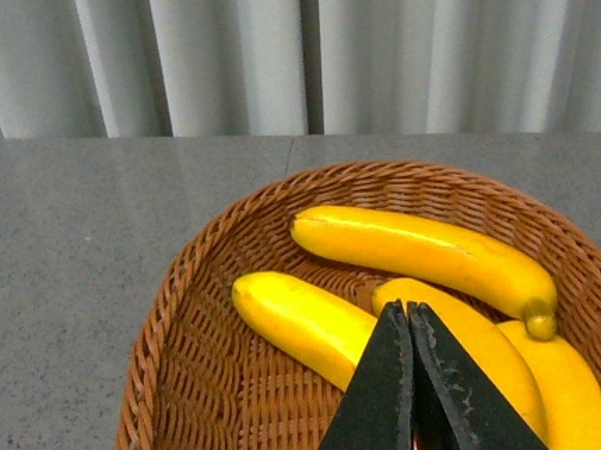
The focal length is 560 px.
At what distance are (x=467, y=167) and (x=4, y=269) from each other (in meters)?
0.423

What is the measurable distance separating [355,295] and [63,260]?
235mm

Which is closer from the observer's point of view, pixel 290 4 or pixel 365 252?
pixel 365 252

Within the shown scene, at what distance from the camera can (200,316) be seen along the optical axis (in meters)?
0.327

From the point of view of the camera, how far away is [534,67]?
0.585m

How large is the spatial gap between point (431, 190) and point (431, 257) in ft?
0.211

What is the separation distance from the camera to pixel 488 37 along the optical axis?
582 millimetres

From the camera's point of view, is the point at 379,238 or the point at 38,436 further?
the point at 379,238

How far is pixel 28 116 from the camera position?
0.648 meters

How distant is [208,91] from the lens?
2.064 ft

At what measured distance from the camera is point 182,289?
31.9cm

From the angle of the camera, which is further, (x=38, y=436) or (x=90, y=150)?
(x=90, y=150)

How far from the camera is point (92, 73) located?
2.142 ft

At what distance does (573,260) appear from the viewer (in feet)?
1.067

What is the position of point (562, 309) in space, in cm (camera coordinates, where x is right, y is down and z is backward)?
(15.9, 5.1, -32.9)

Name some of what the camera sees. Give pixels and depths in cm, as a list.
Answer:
- bananas (417, 249): 36.7 cm

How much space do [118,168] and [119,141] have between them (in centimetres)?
6.5

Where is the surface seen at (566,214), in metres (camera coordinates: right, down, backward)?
(0.234, -0.009, -0.472)
